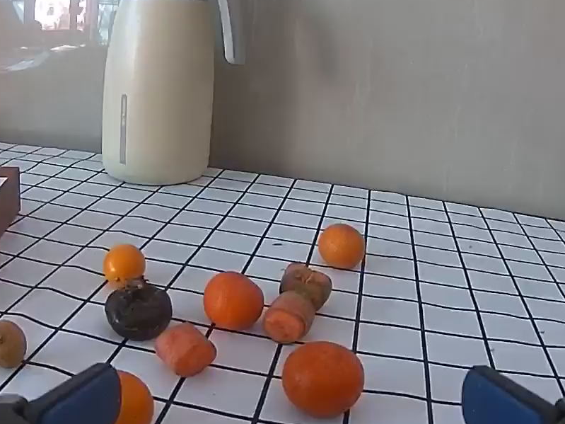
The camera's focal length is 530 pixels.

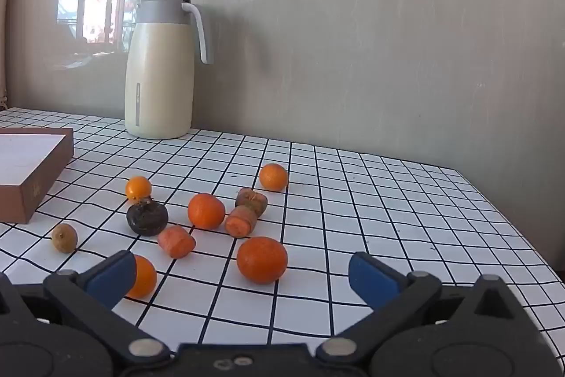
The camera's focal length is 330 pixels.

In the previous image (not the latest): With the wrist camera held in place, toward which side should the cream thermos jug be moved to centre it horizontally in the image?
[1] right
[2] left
1

